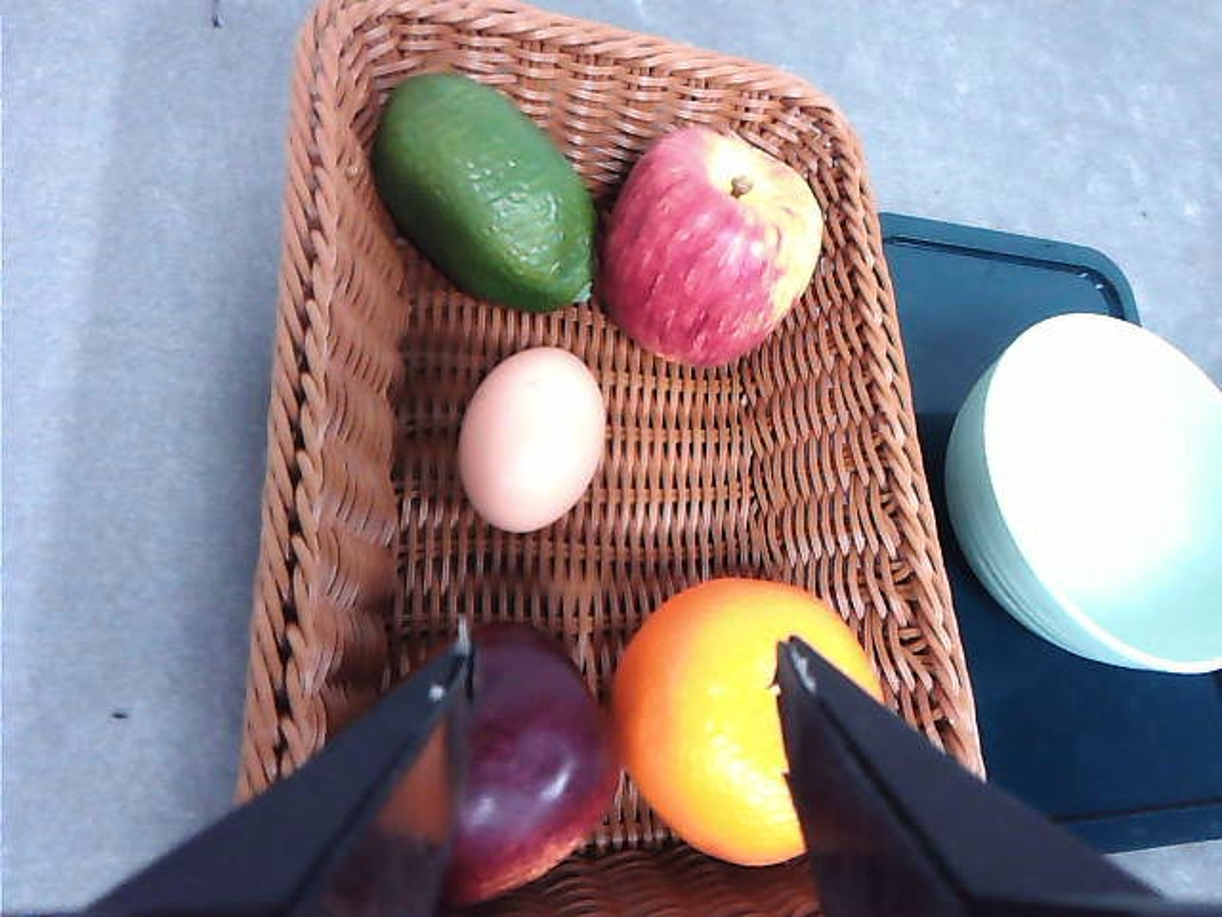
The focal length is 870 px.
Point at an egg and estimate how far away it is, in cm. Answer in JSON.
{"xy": [531, 438], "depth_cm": 25.6}
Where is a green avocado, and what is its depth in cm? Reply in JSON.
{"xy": [478, 186], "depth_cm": 26.6}
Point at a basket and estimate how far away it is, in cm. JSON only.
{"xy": [770, 467], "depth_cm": 32.1}
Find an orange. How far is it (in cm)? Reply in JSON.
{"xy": [694, 696], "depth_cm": 23.0}
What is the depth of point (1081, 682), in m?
0.359
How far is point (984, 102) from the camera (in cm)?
46.9
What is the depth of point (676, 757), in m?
0.228
